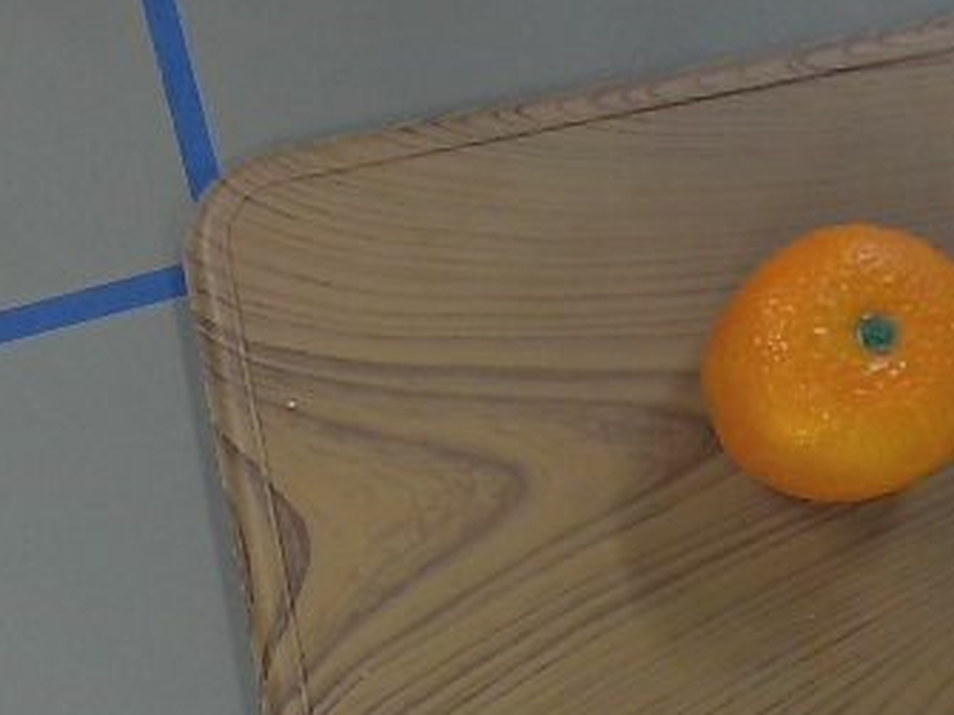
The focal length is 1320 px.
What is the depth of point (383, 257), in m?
0.388
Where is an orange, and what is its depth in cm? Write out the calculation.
Location: (852, 351)
Endpoints: (771, 484), (930, 245)
Size in pixels = sqrt((930 - 771)^2 + (484 - 245)^2) = 287 px
True size: about 7.1 cm
Depth = focal length * true size / size in pixels = 1320 * 7.1 / 287 = 32.7 cm
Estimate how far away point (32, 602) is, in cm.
39.2
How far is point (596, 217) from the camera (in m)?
0.386
